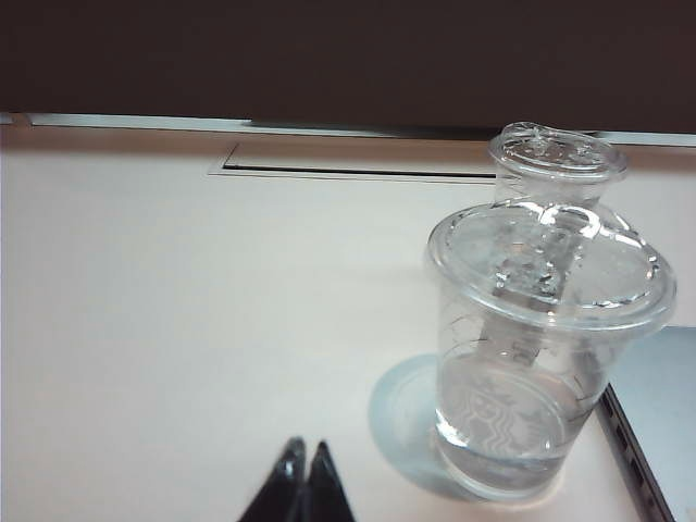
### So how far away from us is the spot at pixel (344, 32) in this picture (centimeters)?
Roughly 62.8 centimeters from the viewpoint.

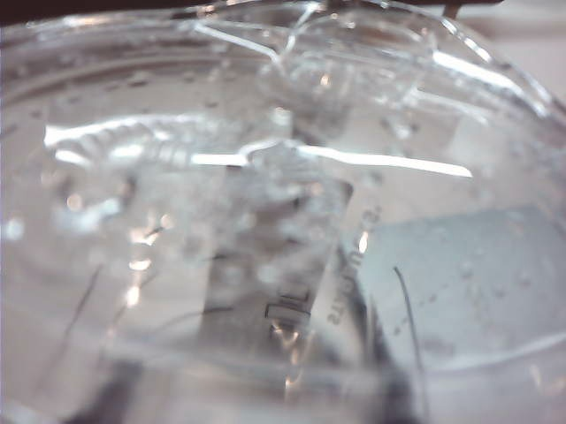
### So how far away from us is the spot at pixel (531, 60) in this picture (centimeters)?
Roughly 55.0 centimeters from the viewpoint.

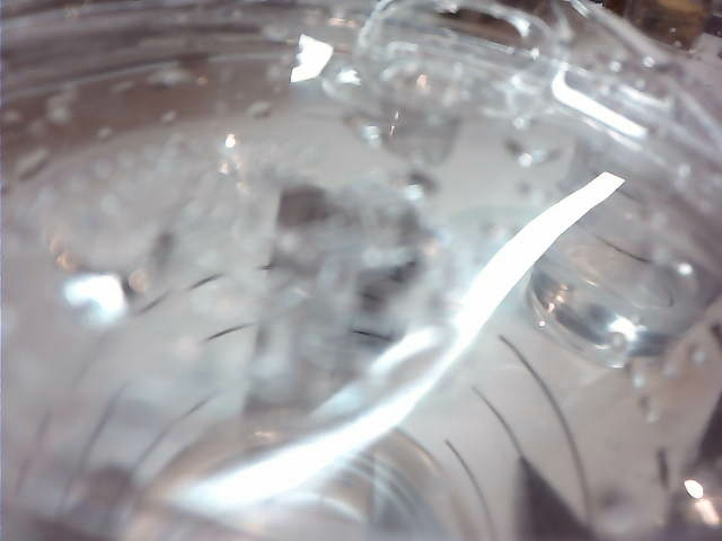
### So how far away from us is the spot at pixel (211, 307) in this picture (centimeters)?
Roughly 20.7 centimeters from the viewpoint.

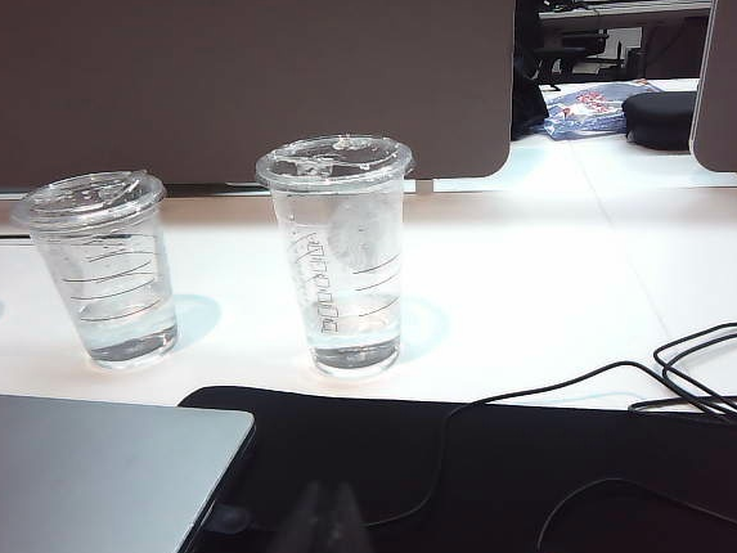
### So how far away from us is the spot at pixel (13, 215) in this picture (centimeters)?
Roughly 38.5 centimeters from the viewpoint.

